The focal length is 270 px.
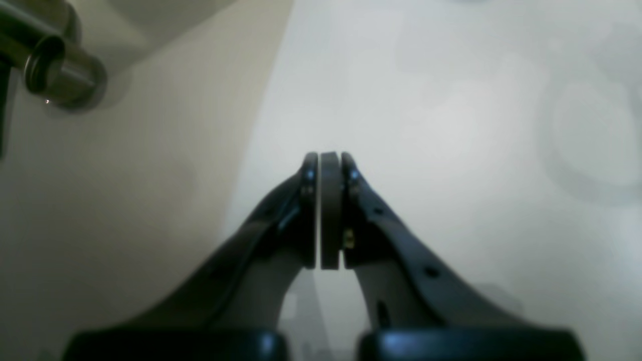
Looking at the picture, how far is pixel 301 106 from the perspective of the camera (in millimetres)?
220

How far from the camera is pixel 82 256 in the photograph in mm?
241

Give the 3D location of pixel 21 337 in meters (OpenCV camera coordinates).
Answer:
(-0.279, 0.141, 0.242)

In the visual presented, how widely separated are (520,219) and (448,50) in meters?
0.133

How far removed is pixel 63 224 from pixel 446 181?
0.334m

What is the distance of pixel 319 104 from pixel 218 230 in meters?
0.131

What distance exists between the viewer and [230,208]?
22.1cm

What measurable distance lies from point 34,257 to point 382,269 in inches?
13.39

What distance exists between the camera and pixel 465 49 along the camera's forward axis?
0.666 ft

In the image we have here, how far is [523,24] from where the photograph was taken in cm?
19.8

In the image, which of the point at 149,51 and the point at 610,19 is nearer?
the point at 610,19

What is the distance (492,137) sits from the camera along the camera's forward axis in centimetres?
19.3

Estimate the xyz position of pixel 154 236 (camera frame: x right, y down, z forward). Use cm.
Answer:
(-14.6, 4.5, 23.0)

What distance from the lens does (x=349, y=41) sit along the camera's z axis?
219 millimetres

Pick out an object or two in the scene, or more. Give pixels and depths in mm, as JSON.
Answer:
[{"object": "bare table", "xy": [452, 101], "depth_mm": 201}, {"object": "metal cylinder", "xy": [55, 70], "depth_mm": 246}]

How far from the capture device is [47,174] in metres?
0.257
